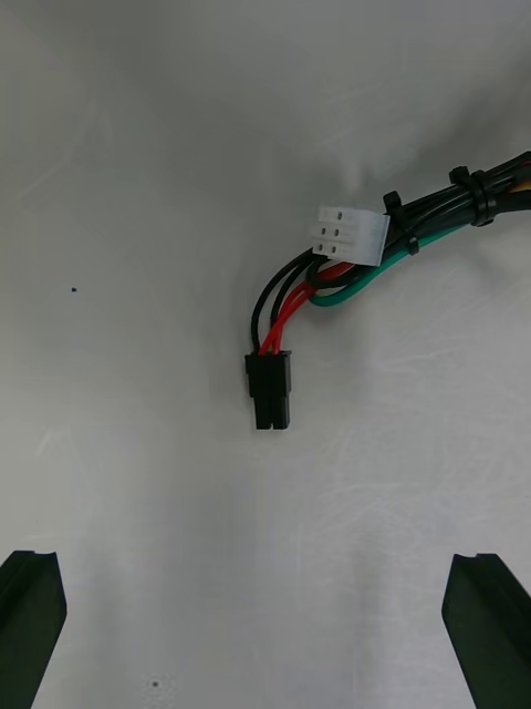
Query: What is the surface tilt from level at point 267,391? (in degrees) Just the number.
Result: 6
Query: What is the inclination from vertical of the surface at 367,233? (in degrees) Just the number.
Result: 51
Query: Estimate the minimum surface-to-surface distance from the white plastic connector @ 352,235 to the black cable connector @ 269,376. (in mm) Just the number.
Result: 34
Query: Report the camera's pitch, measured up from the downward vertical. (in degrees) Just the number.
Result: 11
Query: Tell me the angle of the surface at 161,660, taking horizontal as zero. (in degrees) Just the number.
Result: 0
